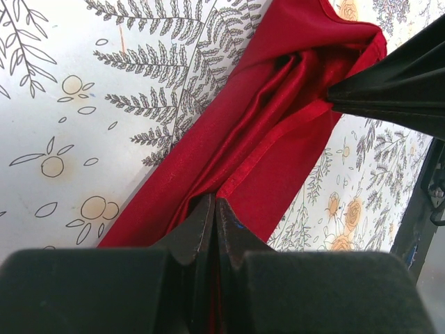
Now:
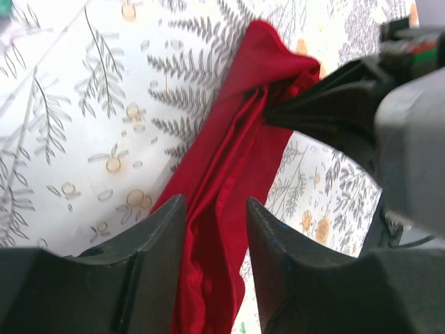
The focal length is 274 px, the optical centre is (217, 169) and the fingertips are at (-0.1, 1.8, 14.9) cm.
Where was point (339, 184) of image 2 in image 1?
[374, 155]
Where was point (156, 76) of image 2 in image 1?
[105, 29]
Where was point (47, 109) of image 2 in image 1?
out of view
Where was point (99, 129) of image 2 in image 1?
[21, 115]
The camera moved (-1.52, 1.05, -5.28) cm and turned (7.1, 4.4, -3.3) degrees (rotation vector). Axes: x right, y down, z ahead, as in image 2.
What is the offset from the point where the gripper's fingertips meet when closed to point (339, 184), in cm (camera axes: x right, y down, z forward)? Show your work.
In image 1: (374, 155)
Lens distortion: small
Without the rotation = (374, 155) rotated by (-7.1, -4.4, 3.3) degrees = (347, 197)
Disparity in y = 197 - 184 = 13 px
Pixels from centre = 197 - 169 = 28 px
Depth = (focal length * move down - pixels from centre * move ahead) / disparity = (274 * 1.05 - 28 * (-5.28)) / 13 = (287.7 - (-147.84)) / 13 = 435.54 / 13 = 33.5 cm
Right of the camera ≈ 15.1 cm
Down from the camera ≈ 1.8 cm
From the fingertips = (right, down, depth) - fingertips = (15.1, 1.8, 33.5) - (-0.1, 1.8, 14.9) = (15.2, 0.0, 18.6) cm
Between the fingers? no
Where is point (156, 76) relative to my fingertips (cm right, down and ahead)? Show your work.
In image 1: (105, 29)
Lens distortion: small
Without the rotation = (105, 29) rotated by (-7.1, -4.4, 3.3) degrees = (94, 59)
Disparity in x = 94 - 156 = -62 px
Pixels from centre = 94 - 217 = -123 px
Depth = (focal length * move right - pixels from centre * move ahead) / disparity = (274 * (-1.52) - (-123) * (-5.28)) / (-62) = (-416.48 - 649.44) / (-62) = -1065.92 / (-62) = 17.2 cm
Right of the camera = (x - centre x) * depth / focal length = (156 - 217) * 17.2 / 274 = -3.8 cm
Down from the camera = (y - centre y) * depth / focal length = (76 - 169) * 17.2 / 274 = -5.8 cm
From the fingertips = (right, down, depth) - fingertips = (-3.8, -5.8, 17.2) - (-0.1, 1.8, 14.9) = (-3.7, -7.6, 2.3) cm
Between the fingers? no
